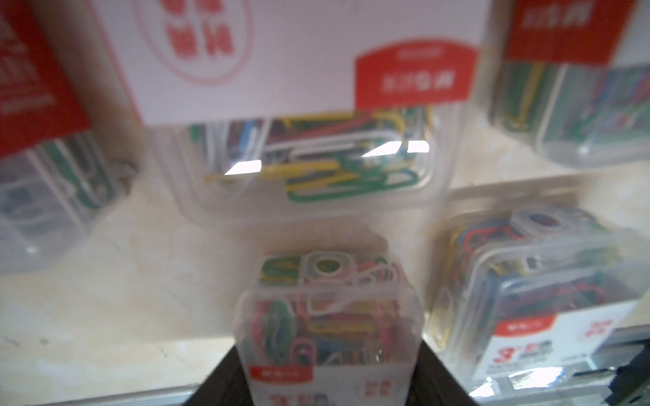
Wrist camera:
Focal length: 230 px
How far away does pixel (100, 94) sit from the point where this was shot? No need to be exact. Reply in plain English.
About 50 mm.
Need the camera-distance difference: pixel (441, 329) minus pixel (416, 348). No need to be exact. Reply in plain English.
I'd say 29 mm.
In three-dimensional space, how far apart are pixel (416, 348) and pixel (441, 329)? No need to be exact. Reply in plain English.
About 37 mm, straight-line.
Distance from pixel (541, 259) to pixel (495, 288)? No need to be exact. Reply in plain English.
Close to 16 mm.
Pixel (512, 242) from pixel (100, 94), distance? No need to be exact. Reply in plain English.
About 112 mm apart.
